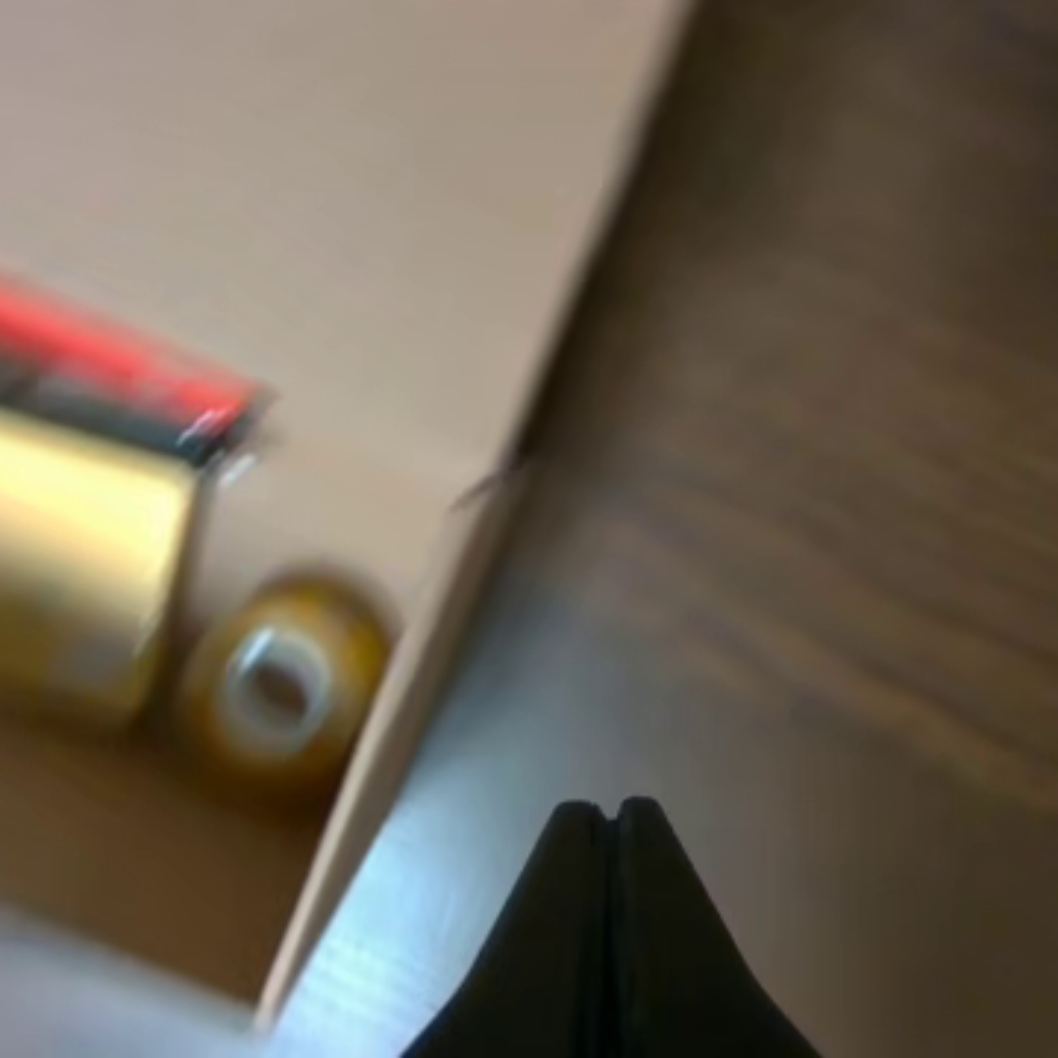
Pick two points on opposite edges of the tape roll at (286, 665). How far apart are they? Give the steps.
Physical size ~ 7.0 cm
Edges: (238, 789), (319, 581)
Apparent size = sqrt((319 - 238)**2 + (789 - 581)**2) = 223 px
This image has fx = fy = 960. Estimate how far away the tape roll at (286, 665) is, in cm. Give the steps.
Distance = focal length * physical size / apparent size = 960 * 7.0 / 223 = 30.1 cm
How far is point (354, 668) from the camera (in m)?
0.29
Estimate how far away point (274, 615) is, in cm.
28.9
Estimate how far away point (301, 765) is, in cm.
29.4
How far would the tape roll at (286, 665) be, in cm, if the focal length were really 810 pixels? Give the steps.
Distance = focal length * physical size / apparent size = 810 * 7.0 / 223 = 25.4 cm
